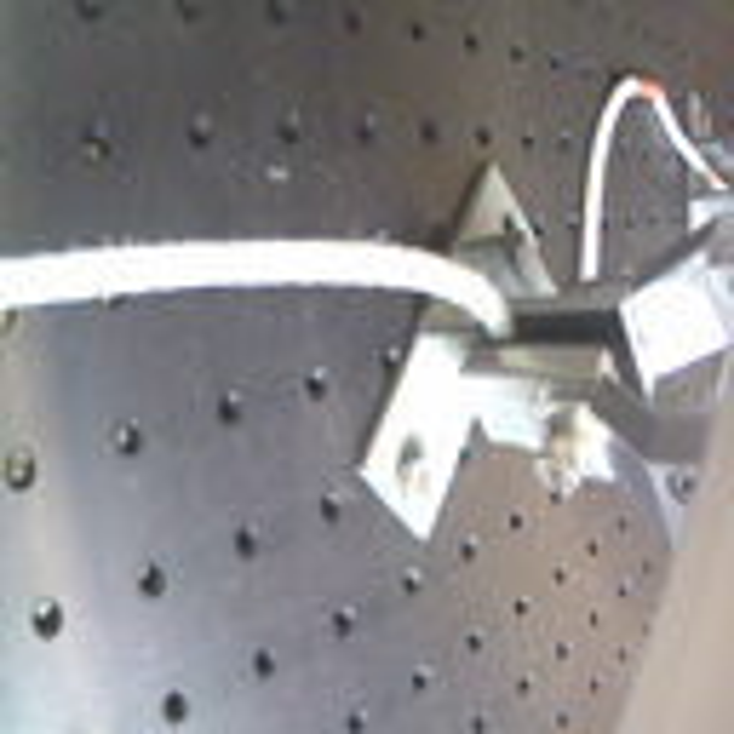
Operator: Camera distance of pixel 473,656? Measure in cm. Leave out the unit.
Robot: 17.9
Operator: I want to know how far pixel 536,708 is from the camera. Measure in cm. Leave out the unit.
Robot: 20.1
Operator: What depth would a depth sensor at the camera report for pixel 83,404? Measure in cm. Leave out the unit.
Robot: 11.2
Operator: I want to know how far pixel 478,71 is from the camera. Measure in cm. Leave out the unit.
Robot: 18.2
